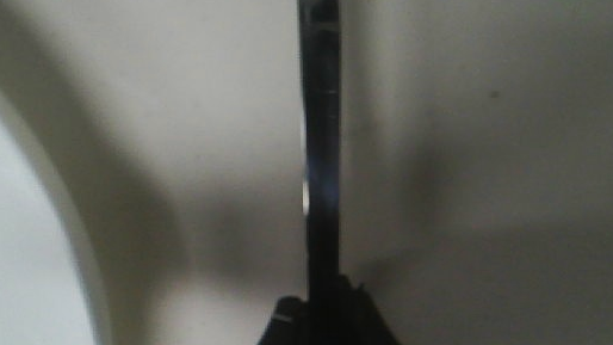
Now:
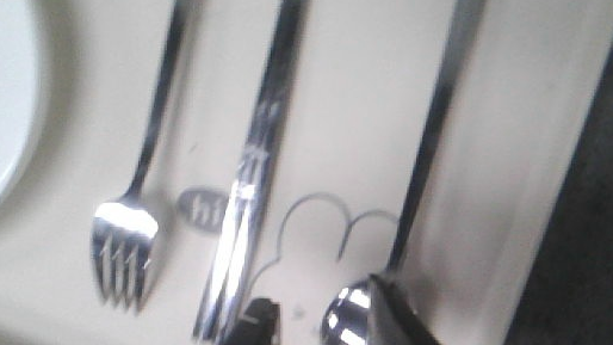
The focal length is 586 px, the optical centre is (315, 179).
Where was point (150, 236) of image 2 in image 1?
out of view
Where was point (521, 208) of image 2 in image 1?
out of view
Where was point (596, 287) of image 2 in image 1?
out of view
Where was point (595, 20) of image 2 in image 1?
out of view
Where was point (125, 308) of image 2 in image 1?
out of view
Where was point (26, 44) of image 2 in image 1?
[48, 254]
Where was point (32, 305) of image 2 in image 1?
out of view
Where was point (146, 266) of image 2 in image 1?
out of view
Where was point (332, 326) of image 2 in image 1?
out of view
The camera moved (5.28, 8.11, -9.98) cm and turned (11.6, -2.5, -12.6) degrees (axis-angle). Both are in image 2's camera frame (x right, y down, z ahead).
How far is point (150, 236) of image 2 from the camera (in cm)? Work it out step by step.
In image 1: out of view, so can't triangulate
Depth ≈ 22.1 cm
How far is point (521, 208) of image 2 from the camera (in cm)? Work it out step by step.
In image 1: out of view, so can't triangulate
Depth ≈ 20.5 cm
